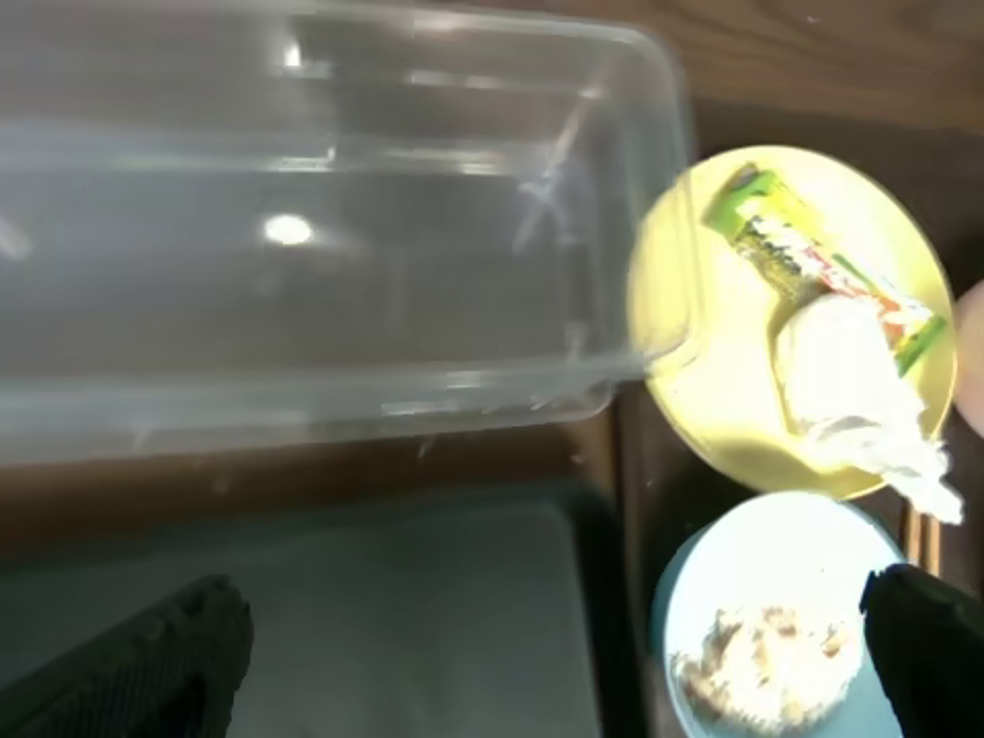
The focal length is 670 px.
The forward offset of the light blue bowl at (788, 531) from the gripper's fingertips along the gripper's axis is 17 centimeters.
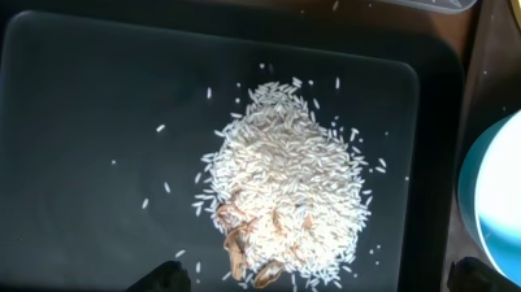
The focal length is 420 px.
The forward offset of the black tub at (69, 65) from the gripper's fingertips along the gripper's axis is 16 centimeters.
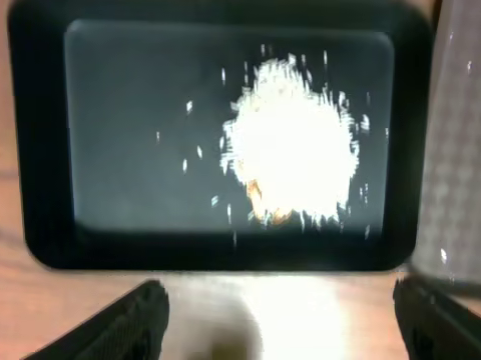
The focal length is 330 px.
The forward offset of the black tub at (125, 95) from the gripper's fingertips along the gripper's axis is 18 centimeters.
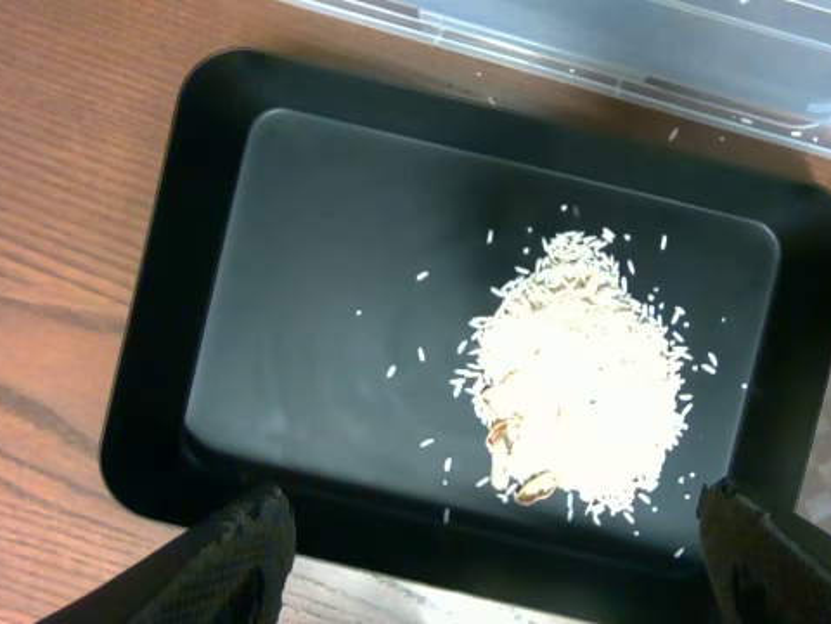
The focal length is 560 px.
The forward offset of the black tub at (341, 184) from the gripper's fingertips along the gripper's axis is 18 centimeters.
